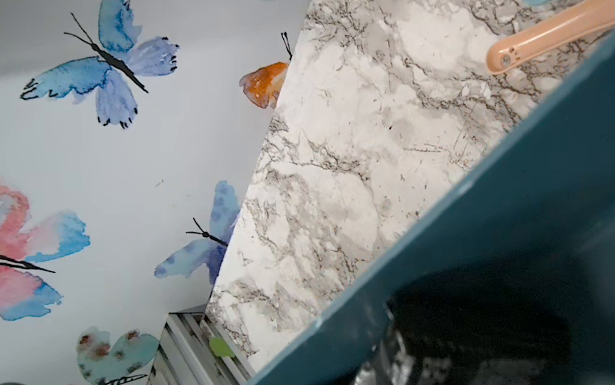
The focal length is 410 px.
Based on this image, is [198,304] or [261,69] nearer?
[261,69]

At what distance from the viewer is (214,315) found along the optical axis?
0.533m

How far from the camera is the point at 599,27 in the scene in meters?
0.209

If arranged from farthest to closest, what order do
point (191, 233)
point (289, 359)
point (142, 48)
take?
point (191, 233), point (142, 48), point (289, 359)

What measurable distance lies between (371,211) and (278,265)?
0.136 m

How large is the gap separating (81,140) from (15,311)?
0.606 feet

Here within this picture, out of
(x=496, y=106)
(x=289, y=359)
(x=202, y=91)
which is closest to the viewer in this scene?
(x=289, y=359)

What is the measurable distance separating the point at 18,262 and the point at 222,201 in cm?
20.7

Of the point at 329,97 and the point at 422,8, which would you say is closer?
the point at 422,8

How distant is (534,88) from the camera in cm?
25.2

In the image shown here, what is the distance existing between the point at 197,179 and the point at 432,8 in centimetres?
36.4

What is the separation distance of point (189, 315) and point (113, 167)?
208 mm

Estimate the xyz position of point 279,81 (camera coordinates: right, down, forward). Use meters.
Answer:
(-0.030, -0.141, 0.588)

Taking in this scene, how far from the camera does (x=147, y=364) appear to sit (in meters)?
0.620

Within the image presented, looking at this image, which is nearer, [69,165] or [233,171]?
[69,165]

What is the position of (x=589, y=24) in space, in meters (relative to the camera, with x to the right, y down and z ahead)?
(0.167, -0.095, 0.212)

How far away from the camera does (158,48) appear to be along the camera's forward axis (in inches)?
20.22

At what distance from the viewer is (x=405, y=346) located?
0.257ft

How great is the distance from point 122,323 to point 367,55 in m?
0.438

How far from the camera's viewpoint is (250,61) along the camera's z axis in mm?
563

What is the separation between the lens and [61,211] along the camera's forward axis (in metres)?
0.519

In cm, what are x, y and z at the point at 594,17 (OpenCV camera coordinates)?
(16.8, -9.8, 20.9)

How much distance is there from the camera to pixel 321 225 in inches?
16.00
